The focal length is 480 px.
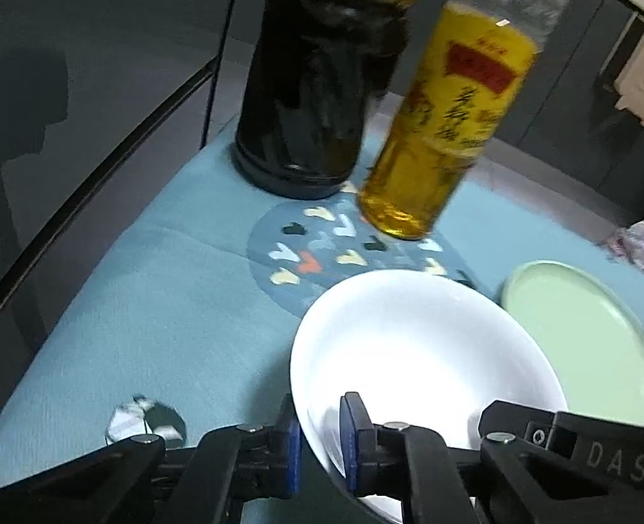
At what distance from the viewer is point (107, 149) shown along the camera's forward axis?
1.322 ft

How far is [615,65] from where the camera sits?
1119 mm

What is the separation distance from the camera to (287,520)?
16.4 cm

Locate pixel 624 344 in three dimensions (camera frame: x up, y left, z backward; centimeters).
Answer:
(-5.5, -21.8, -29.2)

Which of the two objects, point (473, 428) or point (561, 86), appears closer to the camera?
point (473, 428)

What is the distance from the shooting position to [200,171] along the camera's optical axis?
0.948 ft

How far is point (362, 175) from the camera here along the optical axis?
0.333m

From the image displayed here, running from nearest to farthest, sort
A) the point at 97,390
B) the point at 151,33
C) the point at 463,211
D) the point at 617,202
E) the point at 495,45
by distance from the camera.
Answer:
1. the point at 97,390
2. the point at 495,45
3. the point at 463,211
4. the point at 151,33
5. the point at 617,202

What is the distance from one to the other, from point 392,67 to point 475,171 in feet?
4.266

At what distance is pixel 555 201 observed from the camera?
150.8 cm

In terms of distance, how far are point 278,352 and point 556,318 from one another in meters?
0.189

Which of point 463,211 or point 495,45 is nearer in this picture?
point 495,45

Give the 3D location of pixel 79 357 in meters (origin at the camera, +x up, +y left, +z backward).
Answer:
(-0.040, 0.105, -0.186)

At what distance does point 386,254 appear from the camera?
0.936 ft

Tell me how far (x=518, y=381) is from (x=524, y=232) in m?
0.203

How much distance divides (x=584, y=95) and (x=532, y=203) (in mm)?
398

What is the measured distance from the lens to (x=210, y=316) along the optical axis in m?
0.221

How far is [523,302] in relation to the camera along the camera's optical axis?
285 millimetres

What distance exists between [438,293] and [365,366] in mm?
41

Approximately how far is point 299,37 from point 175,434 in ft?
0.641

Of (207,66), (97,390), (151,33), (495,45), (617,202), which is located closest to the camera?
(97,390)

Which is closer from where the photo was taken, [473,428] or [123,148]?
[473,428]

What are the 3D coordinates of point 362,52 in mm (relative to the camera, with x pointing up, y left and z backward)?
(107, -21, -230)
